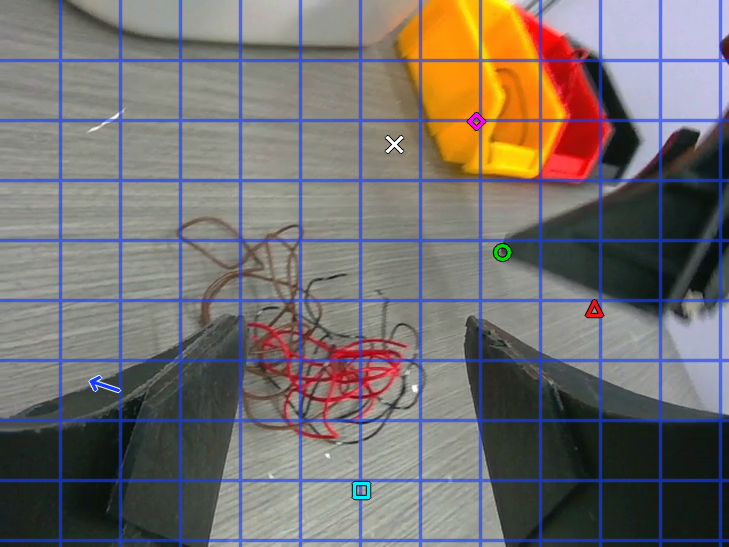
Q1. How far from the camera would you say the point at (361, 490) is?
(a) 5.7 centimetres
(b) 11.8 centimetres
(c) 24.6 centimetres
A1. (c)

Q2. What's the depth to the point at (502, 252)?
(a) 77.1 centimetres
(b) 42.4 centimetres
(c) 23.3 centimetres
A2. (c)

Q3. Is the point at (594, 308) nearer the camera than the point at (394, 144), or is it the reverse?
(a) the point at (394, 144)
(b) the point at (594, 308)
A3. (a)

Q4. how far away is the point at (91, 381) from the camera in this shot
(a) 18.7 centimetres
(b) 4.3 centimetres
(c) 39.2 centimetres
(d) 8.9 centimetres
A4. (a)

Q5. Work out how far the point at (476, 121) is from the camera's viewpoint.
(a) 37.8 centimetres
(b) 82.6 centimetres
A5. (a)

